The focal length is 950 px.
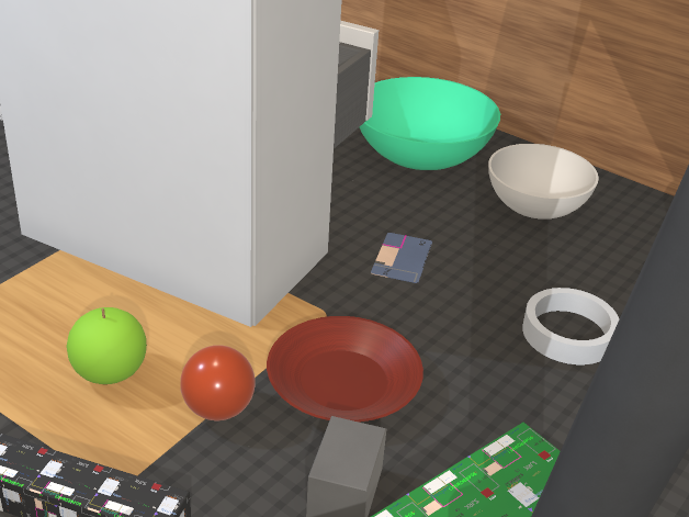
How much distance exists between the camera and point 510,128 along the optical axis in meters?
1.341

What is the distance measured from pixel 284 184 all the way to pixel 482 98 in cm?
45.7

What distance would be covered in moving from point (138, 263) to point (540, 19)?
2.011ft

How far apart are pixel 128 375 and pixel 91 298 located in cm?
15.0

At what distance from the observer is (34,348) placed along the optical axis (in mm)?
927

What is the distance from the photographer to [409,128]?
1.322 m

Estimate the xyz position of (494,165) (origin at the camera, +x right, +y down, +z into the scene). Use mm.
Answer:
(186, -116, 1190)

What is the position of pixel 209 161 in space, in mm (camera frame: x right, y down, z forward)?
(-126, -90, 885)

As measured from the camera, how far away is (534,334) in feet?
3.161

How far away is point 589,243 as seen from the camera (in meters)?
1.132

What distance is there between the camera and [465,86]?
4.287 ft

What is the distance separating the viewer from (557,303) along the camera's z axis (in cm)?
101.7

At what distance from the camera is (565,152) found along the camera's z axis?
120.6 cm

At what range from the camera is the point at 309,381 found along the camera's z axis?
907 millimetres

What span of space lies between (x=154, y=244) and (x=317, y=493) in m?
0.344

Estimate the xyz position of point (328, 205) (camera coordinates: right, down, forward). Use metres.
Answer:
(-0.017, -0.058, 1.045)

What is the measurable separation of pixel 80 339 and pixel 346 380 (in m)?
0.249
